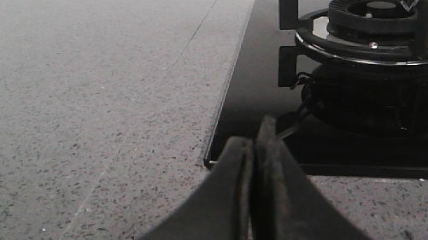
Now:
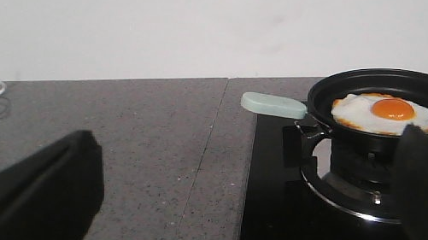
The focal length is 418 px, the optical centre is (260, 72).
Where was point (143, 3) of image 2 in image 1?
out of view
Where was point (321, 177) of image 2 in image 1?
[317, 35]
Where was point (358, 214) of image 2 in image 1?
[355, 60]
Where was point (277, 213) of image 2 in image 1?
[271, 61]
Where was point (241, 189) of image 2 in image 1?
[235, 49]
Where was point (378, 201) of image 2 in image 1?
[374, 48]
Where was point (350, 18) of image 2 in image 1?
out of view
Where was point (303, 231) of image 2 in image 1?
[298, 70]
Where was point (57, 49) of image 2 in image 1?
out of view
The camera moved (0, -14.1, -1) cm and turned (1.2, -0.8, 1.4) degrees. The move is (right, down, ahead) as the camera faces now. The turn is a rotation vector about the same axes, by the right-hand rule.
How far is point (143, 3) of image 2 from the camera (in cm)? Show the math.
In image 1: out of view, so can't triangulate
Depth ~ 69.6 cm
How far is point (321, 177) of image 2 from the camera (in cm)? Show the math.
In image 1: (317, 35)
Lens distortion: small
Without the rotation = (317, 35) rotated by (-1.2, 0.8, -1.4) degrees = (322, 42)
Disparity in y = 42 - 177 = -135 px
Pixels from centre = 42 - 72 = -30 px
Depth = (focal length * move down - pixels from centre * move ahead) / disparity = (418 * (-14.1) - (-30) * (-1)) / (-135) = (-5893.8 - 30) / (-135) = -5923.8 / (-135) = 43.9 cm
